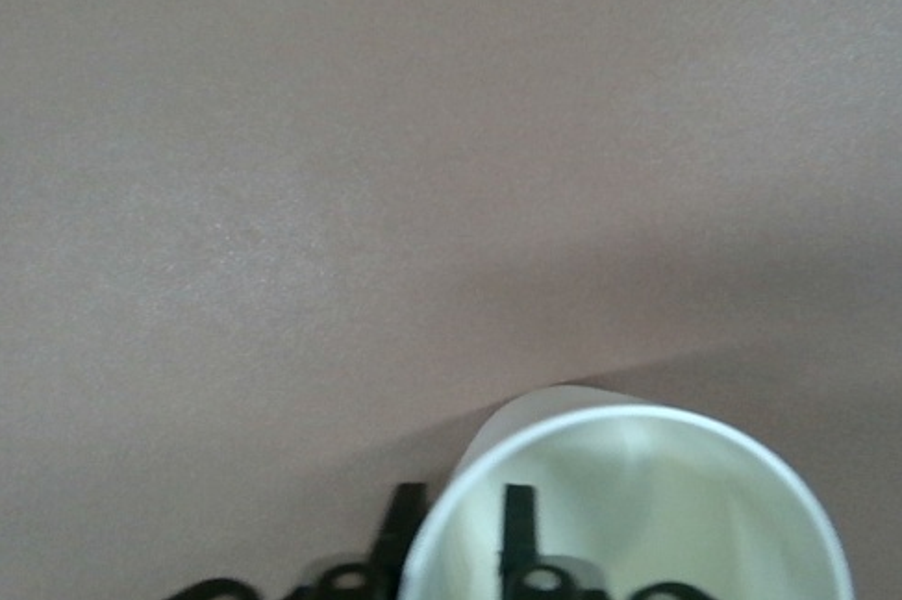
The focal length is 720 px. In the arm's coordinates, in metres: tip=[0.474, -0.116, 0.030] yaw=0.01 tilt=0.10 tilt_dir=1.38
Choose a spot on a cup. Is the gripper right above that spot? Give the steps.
Cup: at (656, 495)
Going straight down, the gripper lands at: (464, 541)
Error right in the image: about 0.050 m
Error up in the image: about 0.005 m
Image right, in the arm's axes = (cos(yaw), sin(yaw)) = (cos(0.01), sin(0.01)) = (1.000, 0.010)
Image up, in the arm's axes = (-sin(yaw), cos(yaw)) = (-0.010, 1.000)
Move = error right * image right + error up * image up = 0.050 * (1.000, 0.010) + 0.005 * (-0.010, 1.000) = (0.050, 0.005) m
Target = tip + move = (0.474, -0.116) + (0.050, 0.005) = (0.524, -0.111) m
Length of the move = sqrt(0.050^2 + 0.005^2) = 0.050 m
Lined up (within 0.02 m)? 0.050 >= 0.02, so no
